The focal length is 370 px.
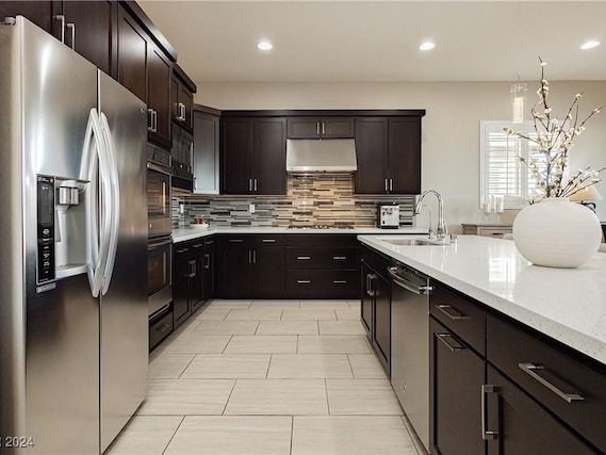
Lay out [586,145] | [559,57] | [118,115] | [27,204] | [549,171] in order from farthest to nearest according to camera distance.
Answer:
[586,145] > [559,57] > [118,115] > [549,171] > [27,204]

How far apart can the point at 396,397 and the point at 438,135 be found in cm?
406

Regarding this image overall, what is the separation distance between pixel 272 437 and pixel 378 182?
143 inches

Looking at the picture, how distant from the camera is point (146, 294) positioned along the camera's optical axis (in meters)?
2.10

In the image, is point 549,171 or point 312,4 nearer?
point 549,171

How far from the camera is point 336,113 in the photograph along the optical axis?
15.9 feet

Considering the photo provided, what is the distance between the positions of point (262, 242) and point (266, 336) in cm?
156

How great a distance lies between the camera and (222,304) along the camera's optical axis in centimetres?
459

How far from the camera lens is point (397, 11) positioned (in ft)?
11.2

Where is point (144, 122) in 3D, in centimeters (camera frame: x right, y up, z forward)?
(-87, 58, 209)

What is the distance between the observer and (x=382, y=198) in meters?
5.25

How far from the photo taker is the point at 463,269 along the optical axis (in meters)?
1.35

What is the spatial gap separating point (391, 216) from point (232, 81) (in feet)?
9.46

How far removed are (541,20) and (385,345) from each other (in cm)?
350

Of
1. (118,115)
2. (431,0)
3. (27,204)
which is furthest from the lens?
(431,0)

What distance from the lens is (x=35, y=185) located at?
3.99 feet

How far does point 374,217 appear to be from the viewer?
5.31m

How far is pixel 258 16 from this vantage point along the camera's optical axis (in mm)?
3536

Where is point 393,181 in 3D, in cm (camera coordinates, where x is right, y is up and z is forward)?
(119, 60, 488)

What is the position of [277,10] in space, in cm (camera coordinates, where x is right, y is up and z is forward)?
(-23, 198, 342)

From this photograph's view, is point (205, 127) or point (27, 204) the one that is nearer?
point (27, 204)

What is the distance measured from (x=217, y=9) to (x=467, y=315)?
346 cm

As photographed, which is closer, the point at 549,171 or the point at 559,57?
the point at 549,171
